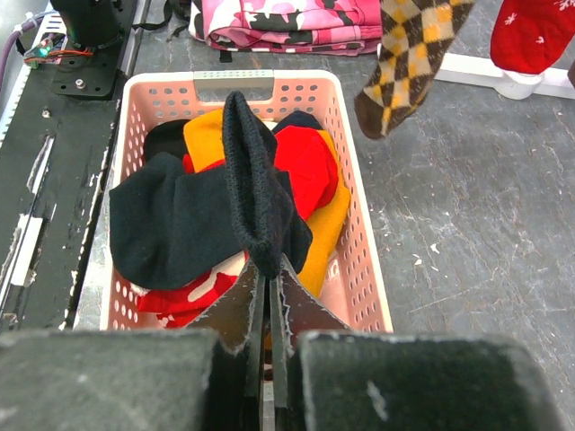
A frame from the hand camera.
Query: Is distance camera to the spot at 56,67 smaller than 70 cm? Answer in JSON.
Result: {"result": true}
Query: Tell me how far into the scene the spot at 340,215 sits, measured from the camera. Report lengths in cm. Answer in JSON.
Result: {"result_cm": 34.9}
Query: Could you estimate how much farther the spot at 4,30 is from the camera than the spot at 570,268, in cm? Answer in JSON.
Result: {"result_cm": 7.1}
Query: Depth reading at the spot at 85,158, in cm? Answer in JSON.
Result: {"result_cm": 41.8}
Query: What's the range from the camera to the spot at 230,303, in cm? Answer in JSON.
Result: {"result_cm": 9.4}
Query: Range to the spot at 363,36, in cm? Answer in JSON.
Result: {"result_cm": 50.0}
